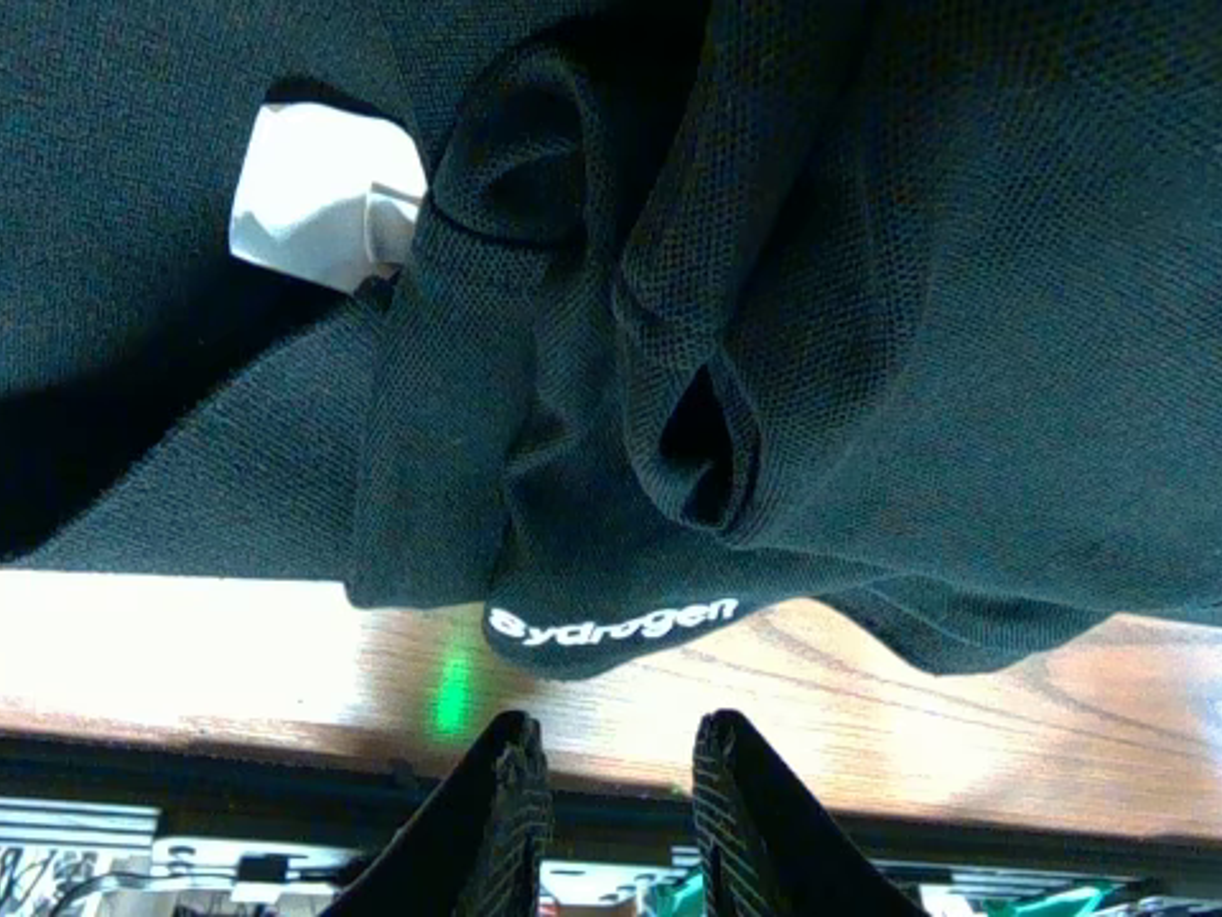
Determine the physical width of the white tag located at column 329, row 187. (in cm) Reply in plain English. To fit around the white tag located at column 329, row 187, the fingers should spread 2.5cm.
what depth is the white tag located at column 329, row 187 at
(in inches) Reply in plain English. Relative to the camera, the white tag located at column 329, row 187 sits at a depth of 4.8in.
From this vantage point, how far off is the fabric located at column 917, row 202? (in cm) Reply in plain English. The distance from the camera to the fabric located at column 917, row 202 is 9.6cm.
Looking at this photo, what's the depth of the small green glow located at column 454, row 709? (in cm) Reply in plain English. Seen from the camera, the small green glow located at column 454, row 709 lies at a depth of 27.7cm.
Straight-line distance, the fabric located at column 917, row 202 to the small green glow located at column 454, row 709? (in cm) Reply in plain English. The small green glow located at column 454, row 709 lies at a distance from the fabric located at column 917, row 202 of about 23.3cm.
